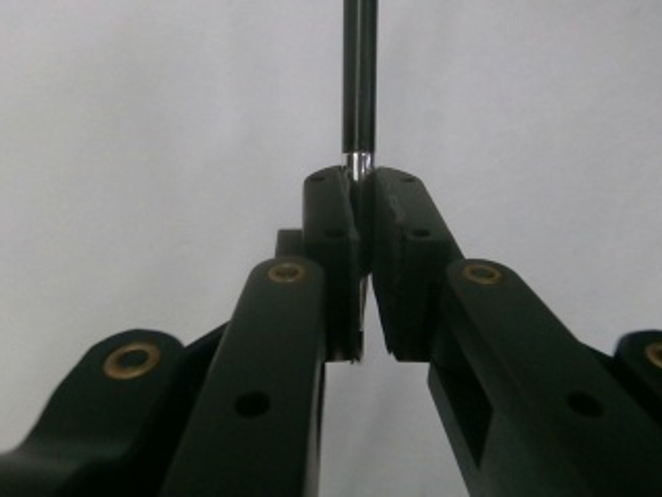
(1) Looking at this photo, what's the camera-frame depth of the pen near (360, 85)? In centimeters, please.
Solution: It's 9.4 cm away.
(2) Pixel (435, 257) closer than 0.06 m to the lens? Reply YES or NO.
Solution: NO
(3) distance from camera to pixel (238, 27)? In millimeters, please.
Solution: Around 192 mm.
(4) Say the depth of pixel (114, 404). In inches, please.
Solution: Roughly 2.2 in.
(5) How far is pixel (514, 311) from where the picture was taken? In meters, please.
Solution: Depth: 0.070 m.
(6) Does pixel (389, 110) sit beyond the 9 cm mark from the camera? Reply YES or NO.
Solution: YES
